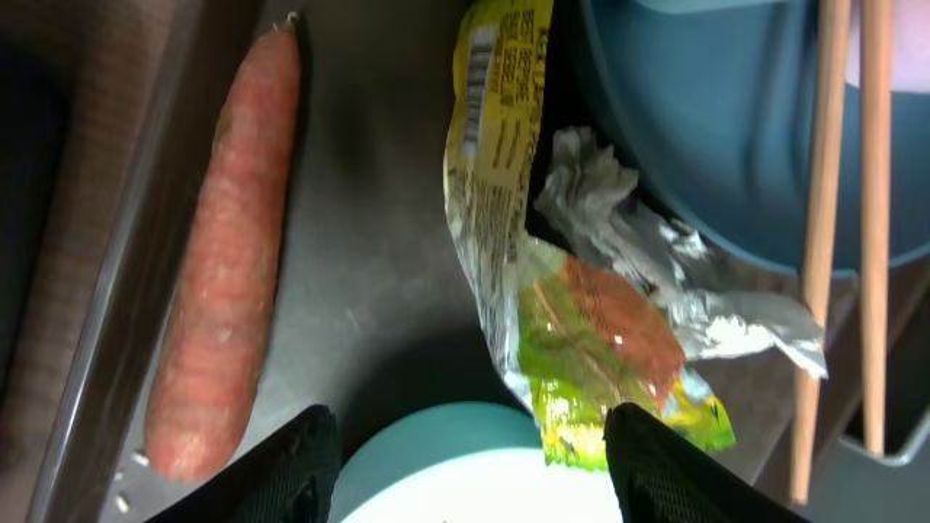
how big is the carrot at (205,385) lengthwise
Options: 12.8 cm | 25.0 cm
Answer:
12.8 cm
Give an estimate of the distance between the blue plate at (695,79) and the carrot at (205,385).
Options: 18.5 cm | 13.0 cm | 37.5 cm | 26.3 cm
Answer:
18.5 cm
